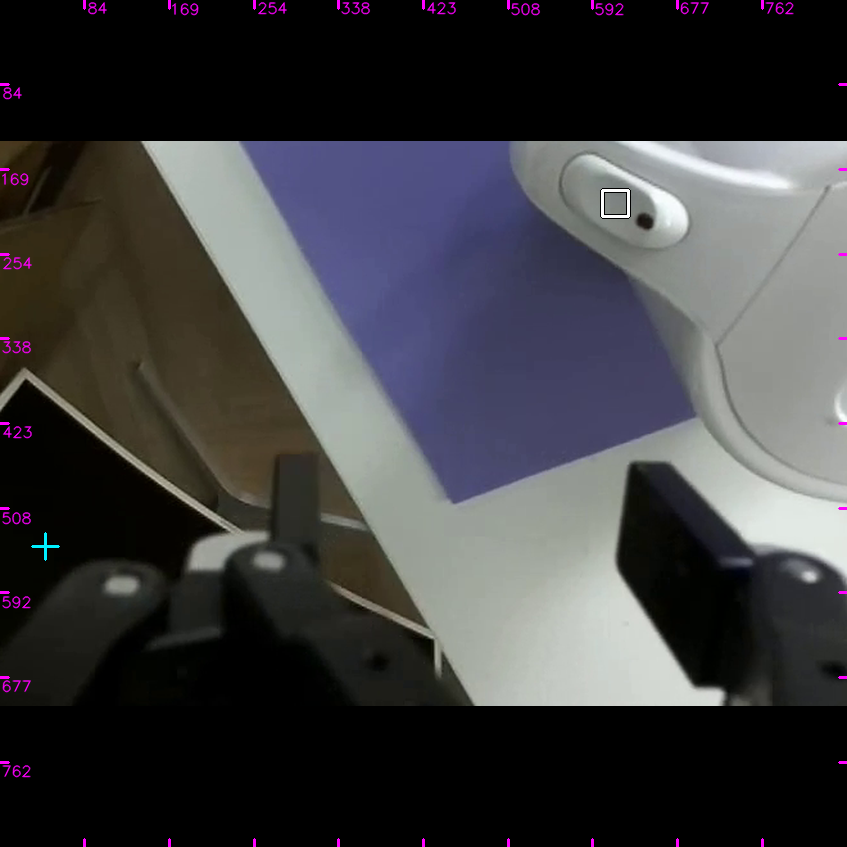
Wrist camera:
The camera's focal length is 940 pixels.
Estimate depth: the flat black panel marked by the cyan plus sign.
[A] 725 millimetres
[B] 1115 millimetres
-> B
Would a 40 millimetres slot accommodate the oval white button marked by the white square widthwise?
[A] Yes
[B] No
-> A
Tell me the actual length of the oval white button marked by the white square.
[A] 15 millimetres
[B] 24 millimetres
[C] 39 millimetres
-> C
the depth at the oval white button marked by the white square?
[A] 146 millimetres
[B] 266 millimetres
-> B
